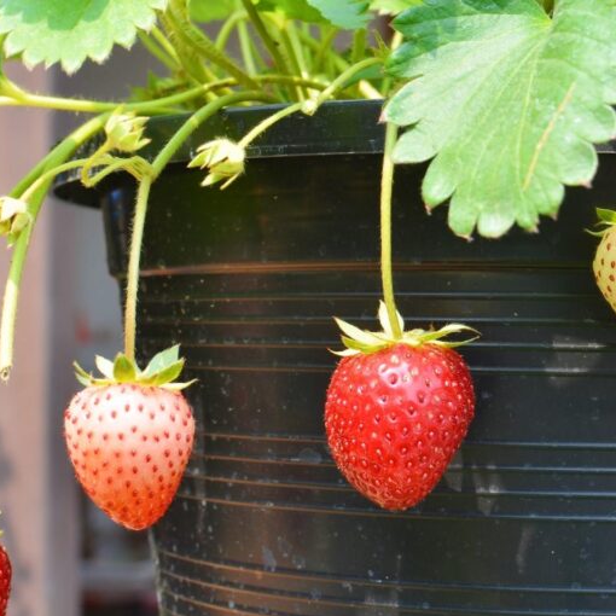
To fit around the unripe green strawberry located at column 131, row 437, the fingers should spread 2.7 cm.
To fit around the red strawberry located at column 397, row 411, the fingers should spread 2.9 cm.
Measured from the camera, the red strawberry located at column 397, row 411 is 40.0 cm away.
